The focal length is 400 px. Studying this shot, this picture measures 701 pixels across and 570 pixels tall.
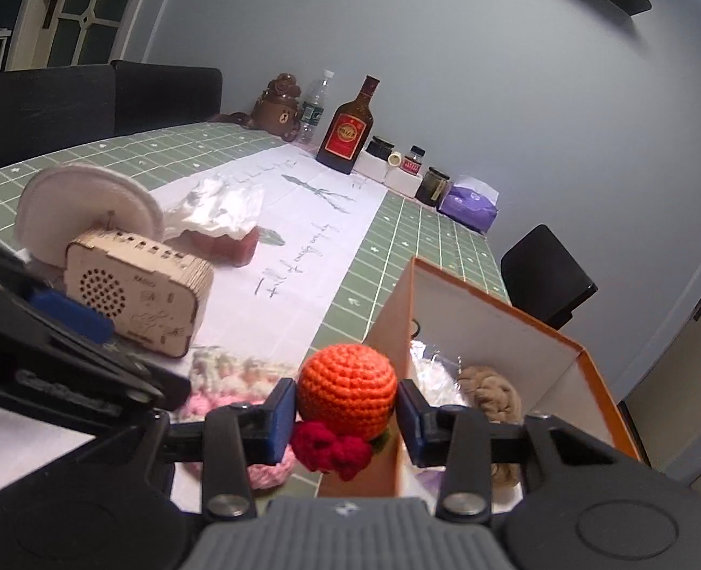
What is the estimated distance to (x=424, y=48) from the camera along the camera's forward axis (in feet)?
3.19

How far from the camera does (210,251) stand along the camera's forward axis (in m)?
0.42

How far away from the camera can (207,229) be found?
0.40 m

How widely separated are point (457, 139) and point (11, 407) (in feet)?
3.79

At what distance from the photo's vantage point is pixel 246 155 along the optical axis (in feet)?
2.64

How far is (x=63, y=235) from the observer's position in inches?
10.42

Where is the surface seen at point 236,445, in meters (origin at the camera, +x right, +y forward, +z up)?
(-0.024, 0.078, -0.033)

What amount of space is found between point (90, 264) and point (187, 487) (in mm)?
170

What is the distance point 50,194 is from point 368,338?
11.98 inches

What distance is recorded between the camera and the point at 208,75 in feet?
2.98

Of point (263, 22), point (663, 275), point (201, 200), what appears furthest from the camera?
point (663, 275)

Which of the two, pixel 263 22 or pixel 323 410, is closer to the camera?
pixel 323 410

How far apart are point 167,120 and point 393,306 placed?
0.74 m

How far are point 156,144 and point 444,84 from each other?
0.77 m

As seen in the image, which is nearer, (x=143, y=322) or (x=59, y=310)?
(x=59, y=310)

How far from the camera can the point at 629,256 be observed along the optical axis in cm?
109.6

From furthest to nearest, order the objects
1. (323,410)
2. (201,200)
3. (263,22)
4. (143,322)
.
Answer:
(263,22) > (201,200) > (143,322) > (323,410)

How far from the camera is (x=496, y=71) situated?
964mm

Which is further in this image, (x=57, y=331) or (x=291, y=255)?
(x=291, y=255)

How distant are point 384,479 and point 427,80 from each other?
1.10m

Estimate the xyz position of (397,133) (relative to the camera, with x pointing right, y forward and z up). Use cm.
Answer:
(13.3, 109.1, 43.0)

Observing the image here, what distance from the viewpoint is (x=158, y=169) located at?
0.57m

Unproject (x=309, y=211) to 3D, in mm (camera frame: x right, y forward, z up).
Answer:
(-69, 674, 124)
